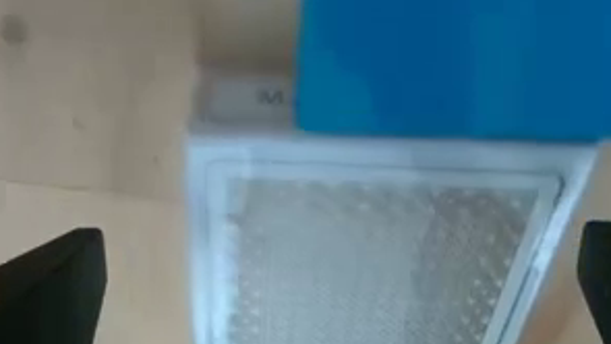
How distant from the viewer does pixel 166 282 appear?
6.00 inches

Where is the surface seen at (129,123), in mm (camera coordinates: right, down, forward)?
(-32, -9, 120)

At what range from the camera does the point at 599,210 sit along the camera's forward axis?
143mm

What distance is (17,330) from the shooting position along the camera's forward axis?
0.079m

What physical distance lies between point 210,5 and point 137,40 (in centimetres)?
1.4

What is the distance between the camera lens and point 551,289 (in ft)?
0.525

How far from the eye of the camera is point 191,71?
0.373 ft

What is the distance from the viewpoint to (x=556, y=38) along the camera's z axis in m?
0.075

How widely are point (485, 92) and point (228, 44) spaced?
0.153 ft

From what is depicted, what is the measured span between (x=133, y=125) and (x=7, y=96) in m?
0.022

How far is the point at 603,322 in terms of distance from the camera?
0.104 meters

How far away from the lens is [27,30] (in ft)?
0.347

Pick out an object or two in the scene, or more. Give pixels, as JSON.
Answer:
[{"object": "card", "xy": [365, 276]}]

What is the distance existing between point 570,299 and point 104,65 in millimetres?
120

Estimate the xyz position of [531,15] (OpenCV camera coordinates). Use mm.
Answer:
(24, -17, 73)
